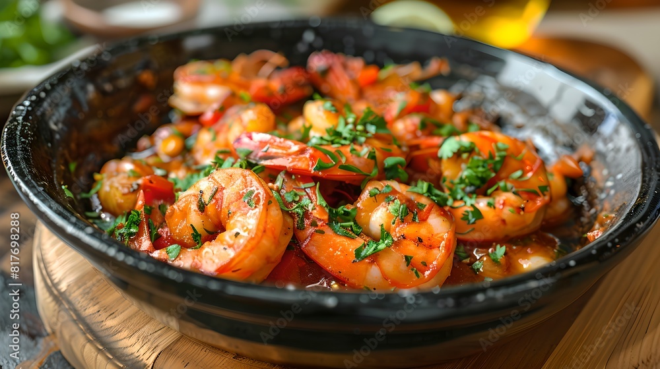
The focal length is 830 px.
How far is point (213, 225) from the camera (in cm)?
28.0
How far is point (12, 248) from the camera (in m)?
0.356
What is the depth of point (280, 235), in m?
0.263
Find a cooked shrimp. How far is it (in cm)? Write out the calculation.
Pixel: (381, 230)
Edges: (296, 229), (454, 246)
Size in the image = sqrt((454 - 296)**2 + (246 - 229)**2) = 159 px
Actual size ~ 5.2 cm
Distance from the camera = focal length * actual size / size in the image = 830 * 5.2 / 159 = 27.1 cm
